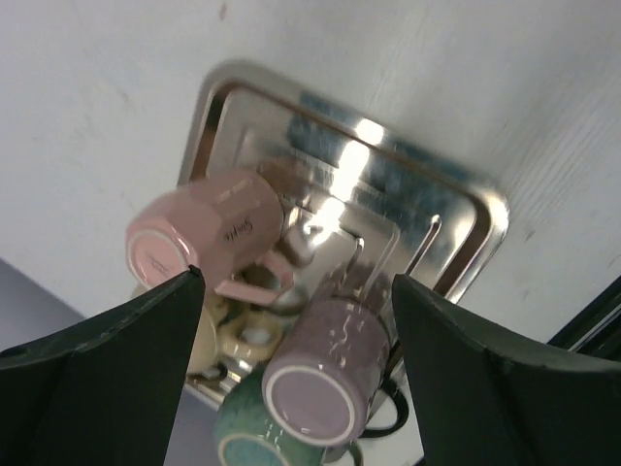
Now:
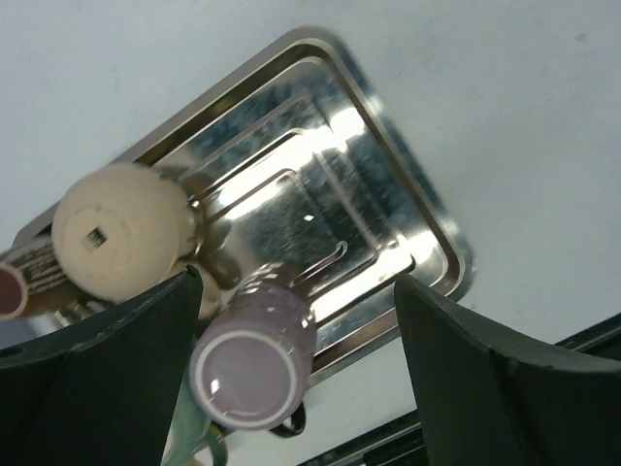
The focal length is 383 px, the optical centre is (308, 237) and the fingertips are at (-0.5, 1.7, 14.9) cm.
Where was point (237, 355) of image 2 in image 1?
[292, 387]
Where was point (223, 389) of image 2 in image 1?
[293, 413]
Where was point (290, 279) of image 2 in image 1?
[340, 281]
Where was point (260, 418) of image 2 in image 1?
[334, 436]
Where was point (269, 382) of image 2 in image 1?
[329, 405]
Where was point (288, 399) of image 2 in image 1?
[350, 414]
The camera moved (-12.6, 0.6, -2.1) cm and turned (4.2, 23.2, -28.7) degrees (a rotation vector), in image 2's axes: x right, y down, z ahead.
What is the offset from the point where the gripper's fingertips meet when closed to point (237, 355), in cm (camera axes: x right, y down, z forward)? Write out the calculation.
Same point in image 1: (292, 387)
Lens distortion: small
With the camera's turn undone = (292, 387) rotated by (-4.2, -23.2, 28.7) degrees = (31, 371)
Disparity in x = 31 - 237 = -206 px
Pixels from centre = 31 - 308 = -277 px
Depth = (focal length * move right - pixels from centre * move ahead) / disparity = (383 * (-12.6) - (-277) * (-2.1)) / (-206) = (-4825.8 - 581.7) / (-206) = -5407.5 / (-206) = 26.2 cm
Right of the camera = (x - centre x) * depth / focal length = (237 - 308) * 26.2 / 383 = -4.9 cm
Down from the camera = (y - centre y) * depth / focal length = (355 - 237) * 26.2 / 383 = 8.1 cm
Offset = (right, down, depth) - fingertips = (-4.9, 8.1, 26.2) - (-0.5, 1.7, 14.9) = (-4.4, 6.4, 11.3) cm
If I closed now, would that point be between the fingertips? no
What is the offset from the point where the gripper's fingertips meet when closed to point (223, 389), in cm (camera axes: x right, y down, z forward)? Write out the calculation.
Same point in image 1: (293, 413)
Lens distortion: small
With the camera's turn undone = (293, 413) rotated by (-4.2, -23.2, 28.7) degrees = (15, 401)
Disparity in x = 15 - 223 = -208 px
Pixels from centre = 15 - 308 = -293 px
Depth = (focal length * move right - pixels from centre * move ahead) / disparity = (383 * (-12.6) - (-293) * (-2.1)) / (-208) = (-4825.8 - 615.3) / (-208) = -5441.1 / (-208) = 26.2 cm
Right of the camera = (x - centre x) * depth / focal length = (223 - 308) * 26.2 / 383 = -5.8 cm
Down from the camera = (y - centre y) * depth / focal length = (389 - 237) * 26.2 / 383 = 10.4 cm
Offset = (right, down, depth) - fingertips = (-5.8, 10.4, 26.2) - (-0.5, 1.7, 14.9) = (-5.3, 8.7, 11.3) cm
If I closed now, would that point be between the fingertips? no
